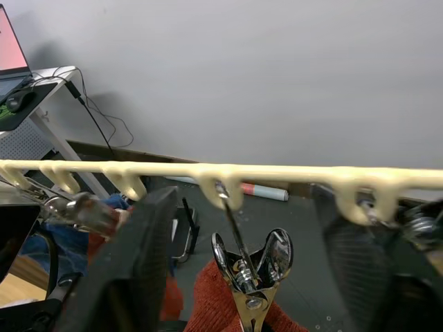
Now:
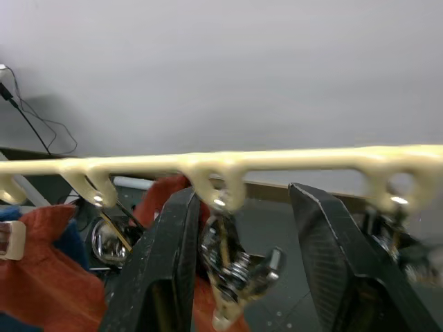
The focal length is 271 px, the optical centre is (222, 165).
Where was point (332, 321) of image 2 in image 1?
on the gripper
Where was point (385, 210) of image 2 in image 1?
on the gripper
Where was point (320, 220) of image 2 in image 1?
on the gripper
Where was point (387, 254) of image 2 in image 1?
on the gripper
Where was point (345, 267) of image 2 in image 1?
on the gripper
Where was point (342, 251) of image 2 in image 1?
on the gripper
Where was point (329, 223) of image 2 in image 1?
on the gripper
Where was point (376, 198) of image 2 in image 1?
on the gripper
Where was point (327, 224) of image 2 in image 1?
on the gripper
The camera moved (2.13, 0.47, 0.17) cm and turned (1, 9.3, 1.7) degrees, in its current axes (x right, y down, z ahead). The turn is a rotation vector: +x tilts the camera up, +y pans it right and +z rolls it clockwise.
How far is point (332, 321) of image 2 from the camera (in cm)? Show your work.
Match in image 1: it moves with the camera, so can't triangulate
Estimated depth ≈ 6.8 cm
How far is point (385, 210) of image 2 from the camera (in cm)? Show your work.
Match in image 1: it moves with the camera, so can't triangulate
Estimated depth ≈ 8.3 cm
